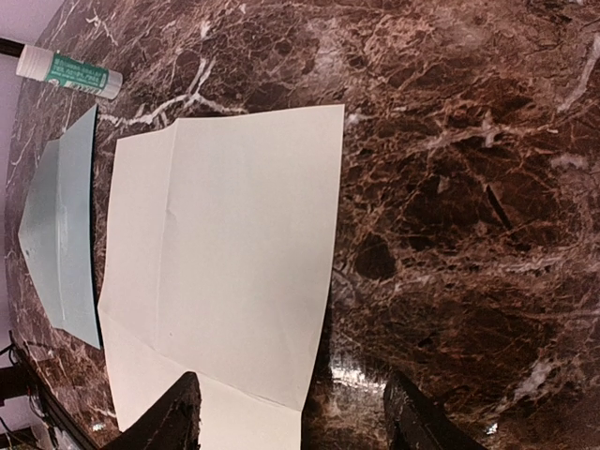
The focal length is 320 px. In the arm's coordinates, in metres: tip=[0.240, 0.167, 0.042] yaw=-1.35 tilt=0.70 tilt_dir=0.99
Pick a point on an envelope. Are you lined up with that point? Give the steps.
Envelope: at (223, 205)
Where the gripper would land if lowered vertically: (335, 355)
Offset right in the picture: about -0.059 m
Offset up in the picture: about 0.065 m
Picture right, in the arm's axes = (cos(yaw), sin(yaw)) = (cos(-1.35), sin(-1.35)) = (0.219, -0.976)
Picture up, in the arm's axes = (-sin(yaw), cos(yaw)) = (0.976, 0.219)
Move = offset right * picture right + offset up * picture up = -0.059 * (0.219, -0.976) + 0.065 * (0.976, 0.219) = (0.051, 0.072) m
New position = tip + move = (0.240, 0.167) + (0.051, 0.072) = (0.291, 0.239) m
Distance to move = sqrt(0.051^2 + 0.072^2) = 0.088 m
Lined up (within 0.02 m)? 0.088 >= 0.02, so no
